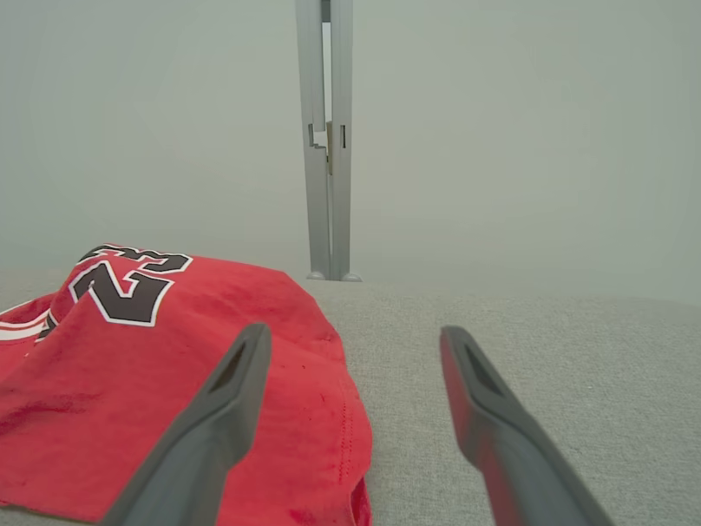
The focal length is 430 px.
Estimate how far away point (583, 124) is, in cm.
63.5
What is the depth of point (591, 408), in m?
0.304
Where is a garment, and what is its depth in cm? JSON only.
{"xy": [16, 414], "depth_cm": 24.9}
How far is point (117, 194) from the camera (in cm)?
79.8
